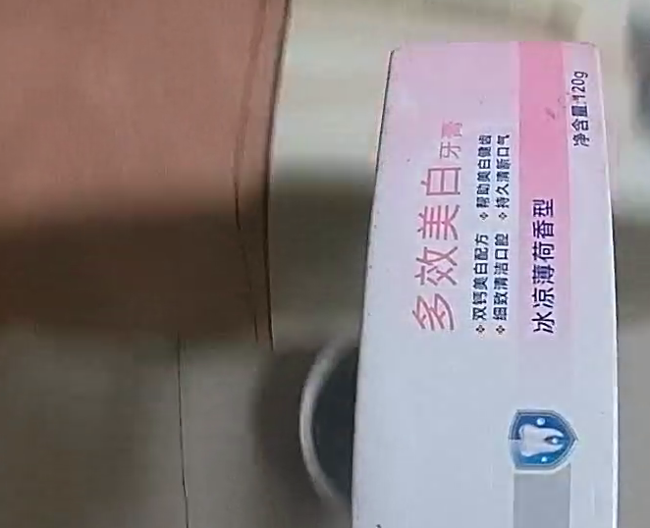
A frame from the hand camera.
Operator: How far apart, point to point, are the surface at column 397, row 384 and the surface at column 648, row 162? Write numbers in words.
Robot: Ten inches.
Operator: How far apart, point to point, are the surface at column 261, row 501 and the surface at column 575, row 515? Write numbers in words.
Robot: Thirty-five inches.
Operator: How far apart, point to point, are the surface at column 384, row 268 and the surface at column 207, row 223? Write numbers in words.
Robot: Seven inches.
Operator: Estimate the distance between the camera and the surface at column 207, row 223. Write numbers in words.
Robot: Eleven inches.
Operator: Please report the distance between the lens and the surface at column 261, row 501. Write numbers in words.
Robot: Thirty-five inches.
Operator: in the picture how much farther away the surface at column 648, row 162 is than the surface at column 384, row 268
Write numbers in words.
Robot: Seven inches.
